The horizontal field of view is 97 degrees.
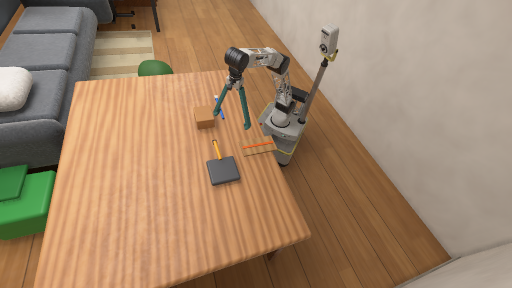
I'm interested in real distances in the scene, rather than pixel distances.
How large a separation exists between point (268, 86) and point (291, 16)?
147.9 cm

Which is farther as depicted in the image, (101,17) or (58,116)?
(101,17)

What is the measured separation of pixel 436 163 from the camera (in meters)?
2.072

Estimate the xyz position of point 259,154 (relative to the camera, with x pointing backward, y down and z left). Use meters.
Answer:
(-1.630, 0.075, -0.025)

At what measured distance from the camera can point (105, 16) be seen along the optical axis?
3.443m

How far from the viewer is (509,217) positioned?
5.434 ft

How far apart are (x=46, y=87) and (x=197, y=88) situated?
136.1cm

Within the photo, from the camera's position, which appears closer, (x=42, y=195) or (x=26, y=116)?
(x=42, y=195)

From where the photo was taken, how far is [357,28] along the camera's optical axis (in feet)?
8.643

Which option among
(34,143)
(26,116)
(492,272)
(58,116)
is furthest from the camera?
(58,116)

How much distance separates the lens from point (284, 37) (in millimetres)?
4241

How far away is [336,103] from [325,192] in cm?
142.9

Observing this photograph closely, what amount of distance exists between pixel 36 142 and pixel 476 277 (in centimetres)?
285.4

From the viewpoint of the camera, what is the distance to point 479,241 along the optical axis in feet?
6.107

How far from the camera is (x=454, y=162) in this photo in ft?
6.337

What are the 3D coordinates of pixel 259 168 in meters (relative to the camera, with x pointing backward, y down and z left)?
(-1.553, 0.168, -0.024)

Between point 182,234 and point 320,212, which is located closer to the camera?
point 182,234

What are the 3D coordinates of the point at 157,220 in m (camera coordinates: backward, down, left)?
(-1.249, 0.421, 0.542)

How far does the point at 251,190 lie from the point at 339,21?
2582mm

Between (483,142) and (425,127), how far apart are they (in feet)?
1.437

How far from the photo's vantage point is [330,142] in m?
2.828

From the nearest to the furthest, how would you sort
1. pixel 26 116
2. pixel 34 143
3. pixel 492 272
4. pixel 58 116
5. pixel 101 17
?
pixel 492 272, pixel 34 143, pixel 26 116, pixel 58 116, pixel 101 17

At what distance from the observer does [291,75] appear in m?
3.663
